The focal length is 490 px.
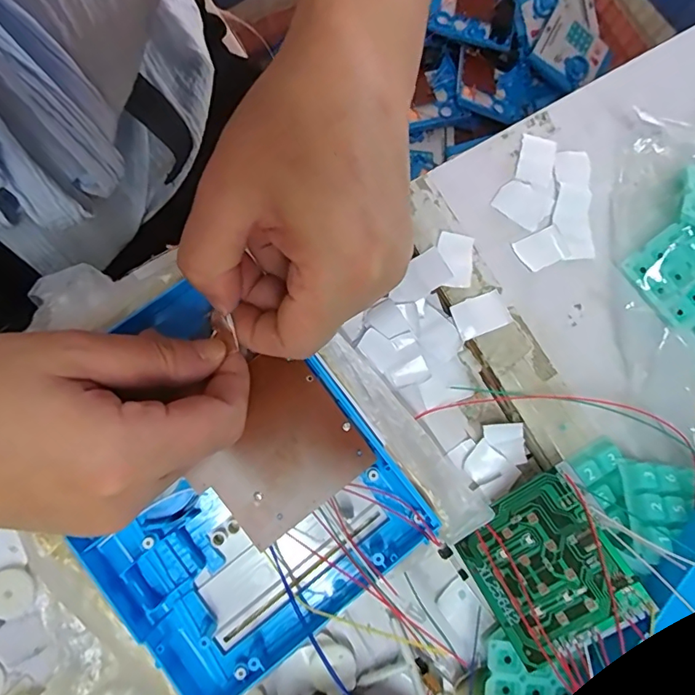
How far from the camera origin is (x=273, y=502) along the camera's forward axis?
22.5 centimetres

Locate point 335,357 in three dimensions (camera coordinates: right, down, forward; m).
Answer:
(-0.006, 0.005, 0.238)

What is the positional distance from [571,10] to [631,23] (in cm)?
12.0

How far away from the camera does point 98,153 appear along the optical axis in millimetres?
211

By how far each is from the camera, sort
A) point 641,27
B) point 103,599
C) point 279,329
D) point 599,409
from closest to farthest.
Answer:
point 279,329 → point 103,599 → point 599,409 → point 641,27

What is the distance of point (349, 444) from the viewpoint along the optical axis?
0.230m

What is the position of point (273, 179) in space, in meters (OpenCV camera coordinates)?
(-0.025, -0.056, 0.164)

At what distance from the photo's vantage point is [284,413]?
23.1cm

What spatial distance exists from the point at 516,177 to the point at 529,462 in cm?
16.2

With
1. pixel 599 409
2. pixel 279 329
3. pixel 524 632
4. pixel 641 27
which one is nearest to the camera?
pixel 279 329

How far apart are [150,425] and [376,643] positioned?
7.10 inches

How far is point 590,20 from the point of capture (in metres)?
0.992

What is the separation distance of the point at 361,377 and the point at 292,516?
73 millimetres

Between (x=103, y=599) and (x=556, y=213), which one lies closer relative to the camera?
(x=103, y=599)

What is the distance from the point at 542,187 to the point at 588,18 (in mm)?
987

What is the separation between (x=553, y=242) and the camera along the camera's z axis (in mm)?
275

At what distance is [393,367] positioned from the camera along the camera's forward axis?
0.268m

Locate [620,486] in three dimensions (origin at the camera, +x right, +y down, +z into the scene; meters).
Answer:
(0.141, 0.072, 0.253)

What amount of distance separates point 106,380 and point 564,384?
0.224 meters

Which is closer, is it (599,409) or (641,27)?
(599,409)

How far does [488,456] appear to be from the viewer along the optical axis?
0.269 metres

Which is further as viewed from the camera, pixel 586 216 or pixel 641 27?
pixel 641 27

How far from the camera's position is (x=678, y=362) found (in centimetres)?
27.8
